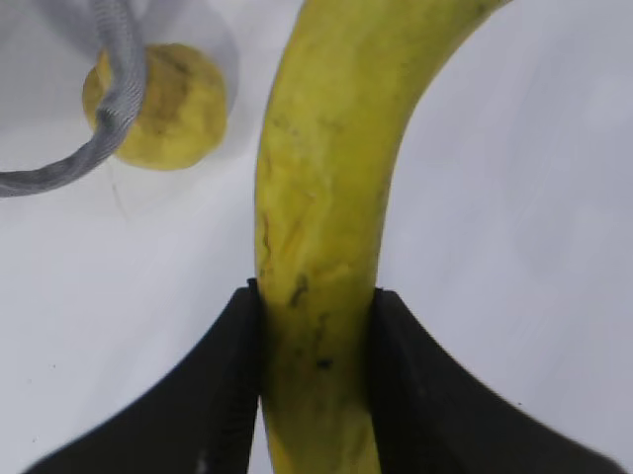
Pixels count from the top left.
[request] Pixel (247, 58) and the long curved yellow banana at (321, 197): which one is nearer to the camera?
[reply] long curved yellow banana at (321, 197)
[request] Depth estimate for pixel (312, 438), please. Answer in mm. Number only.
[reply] 105
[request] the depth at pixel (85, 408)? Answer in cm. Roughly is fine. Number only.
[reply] 30
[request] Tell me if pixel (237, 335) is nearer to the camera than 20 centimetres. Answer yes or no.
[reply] yes
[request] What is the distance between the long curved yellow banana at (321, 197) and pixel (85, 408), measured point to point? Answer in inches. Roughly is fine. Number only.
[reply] 11
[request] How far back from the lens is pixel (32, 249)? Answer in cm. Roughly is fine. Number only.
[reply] 28
